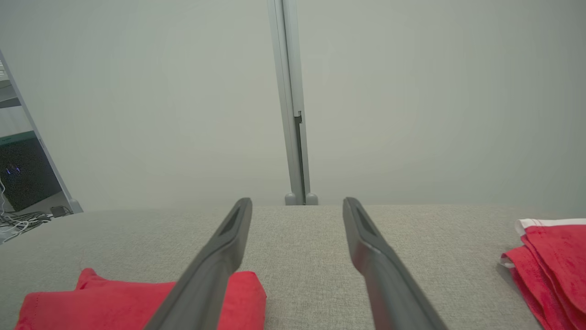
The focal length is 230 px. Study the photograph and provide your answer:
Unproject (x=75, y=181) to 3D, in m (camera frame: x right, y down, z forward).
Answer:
(-0.838, -0.006, 0.845)

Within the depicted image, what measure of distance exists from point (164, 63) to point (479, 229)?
0.817 meters

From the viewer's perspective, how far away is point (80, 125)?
0.753m

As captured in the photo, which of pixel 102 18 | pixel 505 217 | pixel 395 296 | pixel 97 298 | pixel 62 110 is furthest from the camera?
pixel 62 110

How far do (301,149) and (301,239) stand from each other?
0.411m

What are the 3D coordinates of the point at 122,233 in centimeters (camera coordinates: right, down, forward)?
(-29.3, 8.8, 38.2)

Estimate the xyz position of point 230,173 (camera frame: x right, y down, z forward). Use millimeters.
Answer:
(-203, -31, 734)

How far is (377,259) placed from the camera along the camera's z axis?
0.073 m

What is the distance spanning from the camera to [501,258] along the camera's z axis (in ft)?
0.759

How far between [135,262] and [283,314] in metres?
0.218

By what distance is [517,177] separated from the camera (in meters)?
0.574

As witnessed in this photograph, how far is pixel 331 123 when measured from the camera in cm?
62.5

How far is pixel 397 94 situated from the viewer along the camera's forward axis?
568mm

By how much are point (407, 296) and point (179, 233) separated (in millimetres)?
366

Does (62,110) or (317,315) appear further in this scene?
(62,110)

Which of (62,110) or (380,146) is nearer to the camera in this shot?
(380,146)

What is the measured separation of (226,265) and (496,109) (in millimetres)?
719

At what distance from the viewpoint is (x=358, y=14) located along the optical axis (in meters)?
0.527

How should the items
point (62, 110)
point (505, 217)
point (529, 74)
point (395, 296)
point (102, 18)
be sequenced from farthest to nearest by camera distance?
point (62, 110), point (102, 18), point (529, 74), point (505, 217), point (395, 296)

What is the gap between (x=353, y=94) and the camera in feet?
1.932

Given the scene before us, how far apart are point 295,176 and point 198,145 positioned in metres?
0.321

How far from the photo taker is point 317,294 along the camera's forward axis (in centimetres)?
22.4

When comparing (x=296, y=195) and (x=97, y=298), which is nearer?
(x=97, y=298)
